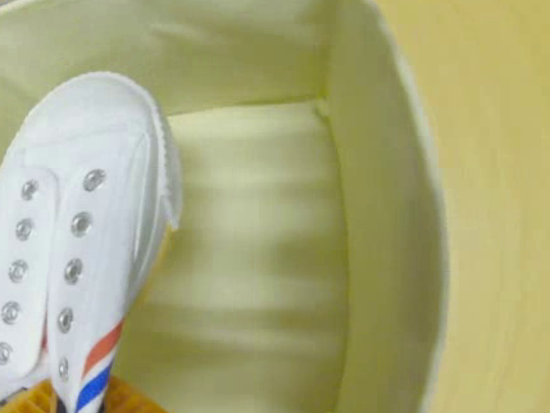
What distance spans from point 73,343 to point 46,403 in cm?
2.4

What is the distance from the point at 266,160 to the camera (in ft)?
0.954

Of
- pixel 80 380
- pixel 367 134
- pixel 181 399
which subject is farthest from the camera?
pixel 181 399

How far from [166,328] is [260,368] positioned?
0.075 metres

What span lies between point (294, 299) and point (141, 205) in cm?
17.9

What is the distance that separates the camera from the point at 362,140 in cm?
21.6

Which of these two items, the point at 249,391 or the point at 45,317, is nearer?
the point at 45,317

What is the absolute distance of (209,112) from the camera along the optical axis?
0.976ft

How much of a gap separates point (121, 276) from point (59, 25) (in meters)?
0.152

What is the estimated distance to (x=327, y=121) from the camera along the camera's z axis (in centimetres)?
29.5

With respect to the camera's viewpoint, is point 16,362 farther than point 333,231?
No

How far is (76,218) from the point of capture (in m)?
0.112

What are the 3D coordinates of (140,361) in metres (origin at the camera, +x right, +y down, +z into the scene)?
(-0.087, 0.128, 0.266)

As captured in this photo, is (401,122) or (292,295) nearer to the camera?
(401,122)

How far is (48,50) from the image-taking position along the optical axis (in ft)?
0.599

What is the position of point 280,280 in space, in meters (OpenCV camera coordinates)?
(0.006, 0.055, 0.275)

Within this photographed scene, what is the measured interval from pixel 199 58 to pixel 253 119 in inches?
3.04

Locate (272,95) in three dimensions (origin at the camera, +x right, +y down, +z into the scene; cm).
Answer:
(0.3, -8.9, 29.0)

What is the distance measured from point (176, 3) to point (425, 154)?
5.38 inches

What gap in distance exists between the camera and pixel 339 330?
268 millimetres

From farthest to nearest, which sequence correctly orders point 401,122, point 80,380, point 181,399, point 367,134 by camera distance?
point 181,399, point 367,134, point 401,122, point 80,380

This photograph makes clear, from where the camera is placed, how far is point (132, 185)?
0.117 m

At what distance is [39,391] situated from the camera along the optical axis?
95 millimetres
